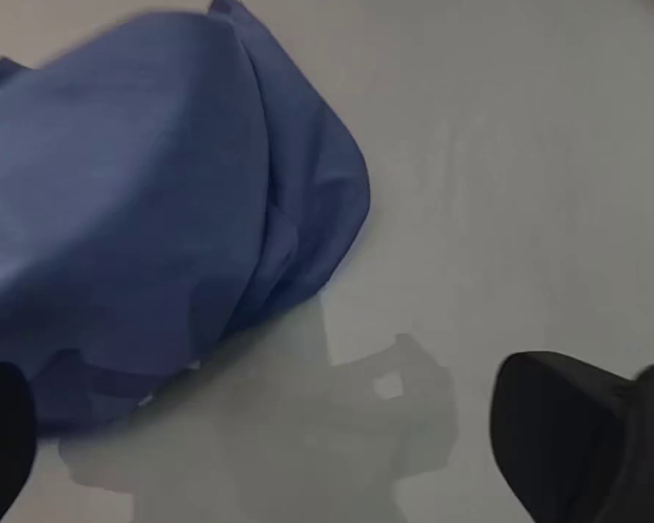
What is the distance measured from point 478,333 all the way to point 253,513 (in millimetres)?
136

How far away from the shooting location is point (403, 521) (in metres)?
0.167

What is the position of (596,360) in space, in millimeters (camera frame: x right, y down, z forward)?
(159, 65, 218)

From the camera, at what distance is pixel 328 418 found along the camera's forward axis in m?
0.181

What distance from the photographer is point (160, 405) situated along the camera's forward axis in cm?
16.7

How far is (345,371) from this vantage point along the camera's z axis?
19.1 cm

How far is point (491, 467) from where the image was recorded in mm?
184

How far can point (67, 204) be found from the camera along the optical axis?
10.3 centimetres

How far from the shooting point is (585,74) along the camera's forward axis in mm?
352

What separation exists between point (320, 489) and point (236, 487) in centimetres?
3.4

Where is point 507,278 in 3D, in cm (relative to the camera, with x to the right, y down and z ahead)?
(10.3, 1.3, 23.0)

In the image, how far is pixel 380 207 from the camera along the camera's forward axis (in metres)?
0.234

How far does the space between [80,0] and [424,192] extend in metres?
0.323

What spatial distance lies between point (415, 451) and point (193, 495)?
0.315 ft

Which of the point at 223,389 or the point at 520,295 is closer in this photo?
the point at 223,389

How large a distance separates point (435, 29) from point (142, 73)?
29.8cm

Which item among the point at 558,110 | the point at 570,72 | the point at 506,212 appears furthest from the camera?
the point at 570,72

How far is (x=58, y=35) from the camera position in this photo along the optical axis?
0.245m

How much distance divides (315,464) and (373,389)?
0.042 m

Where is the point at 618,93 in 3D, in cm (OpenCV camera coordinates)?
(31.3, -15.1, 35.3)

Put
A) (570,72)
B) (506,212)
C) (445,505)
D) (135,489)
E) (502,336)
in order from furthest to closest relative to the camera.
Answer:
(570,72), (506,212), (502,336), (445,505), (135,489)

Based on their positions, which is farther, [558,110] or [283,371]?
[558,110]
